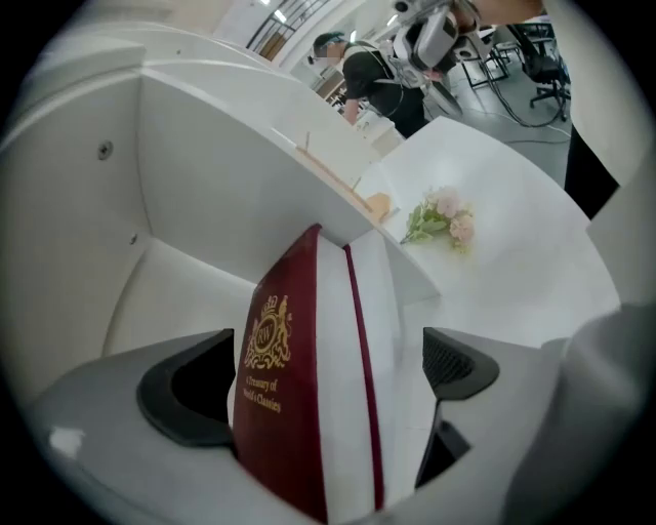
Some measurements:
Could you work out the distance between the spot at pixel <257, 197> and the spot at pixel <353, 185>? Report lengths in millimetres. roughly 785 mm
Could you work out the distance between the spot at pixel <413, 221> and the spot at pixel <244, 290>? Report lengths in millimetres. roughly 398 mm
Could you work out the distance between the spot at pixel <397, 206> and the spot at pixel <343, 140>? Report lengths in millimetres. roughly 435 mm
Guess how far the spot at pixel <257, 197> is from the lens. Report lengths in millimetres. roughly 119 mm
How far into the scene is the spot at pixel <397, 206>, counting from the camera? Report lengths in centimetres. roughly 45.5 cm
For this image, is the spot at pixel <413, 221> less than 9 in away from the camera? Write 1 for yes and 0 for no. 0
